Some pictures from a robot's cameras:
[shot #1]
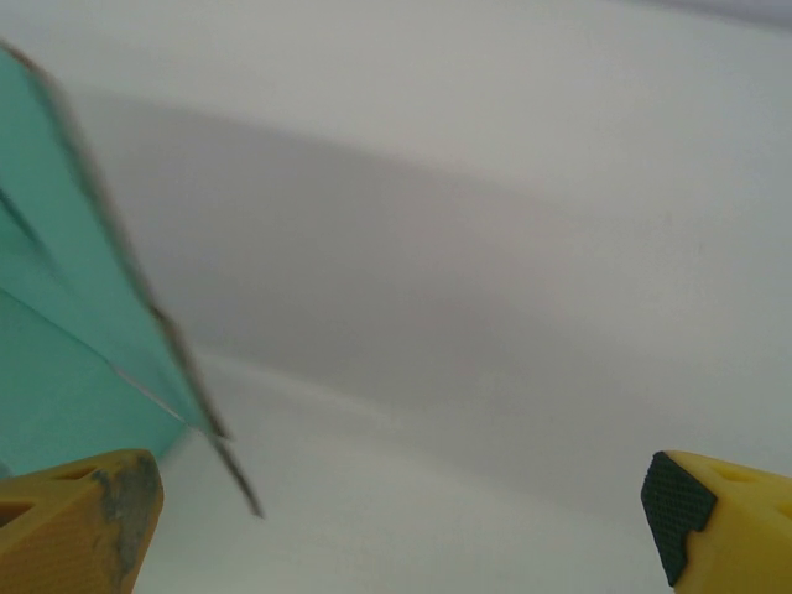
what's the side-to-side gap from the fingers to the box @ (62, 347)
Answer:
Left 18.6 cm
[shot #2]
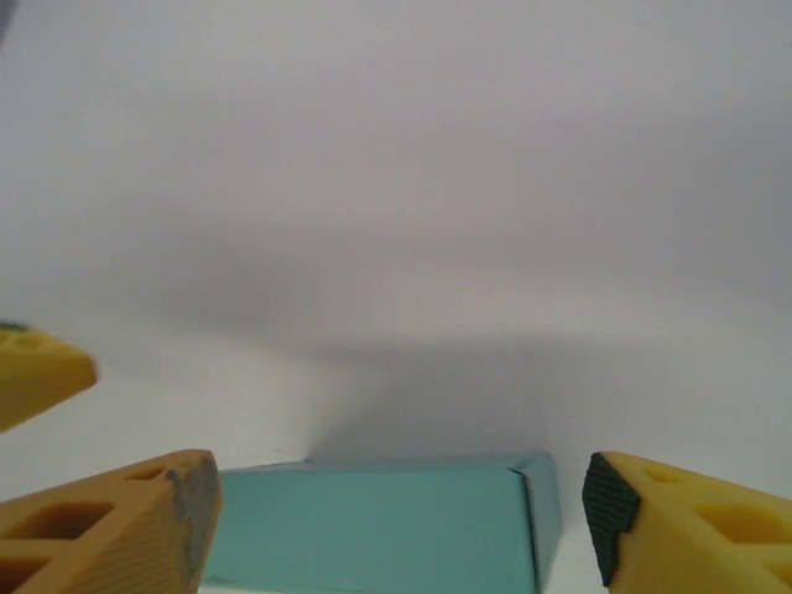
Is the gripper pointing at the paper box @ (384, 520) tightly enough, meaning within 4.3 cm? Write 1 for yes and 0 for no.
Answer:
0
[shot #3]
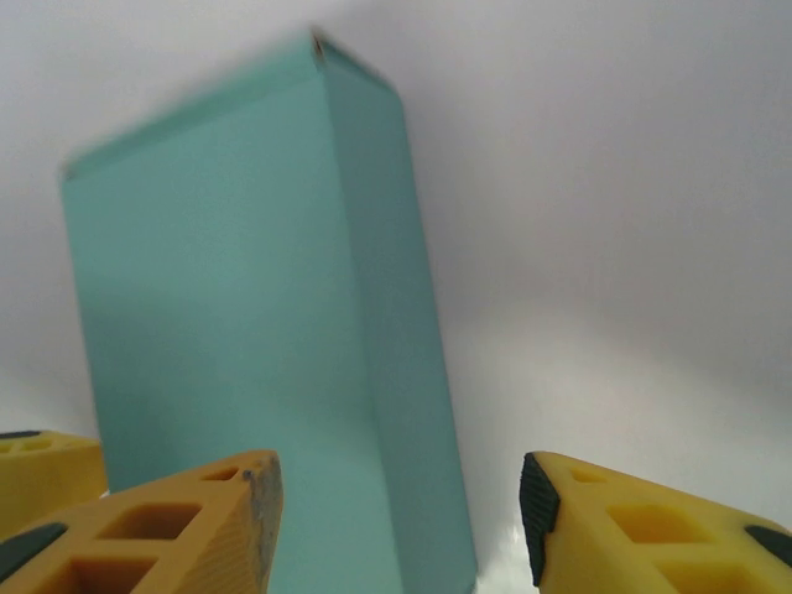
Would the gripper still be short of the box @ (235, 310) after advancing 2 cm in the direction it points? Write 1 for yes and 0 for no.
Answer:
1
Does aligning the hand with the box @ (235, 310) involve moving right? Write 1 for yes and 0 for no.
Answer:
0
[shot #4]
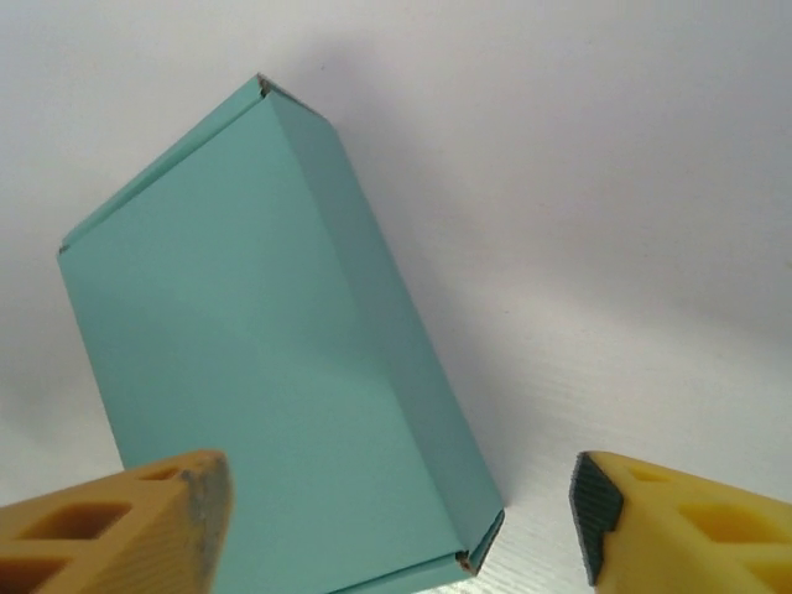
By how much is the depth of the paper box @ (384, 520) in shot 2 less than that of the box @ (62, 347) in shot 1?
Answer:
9.2 cm
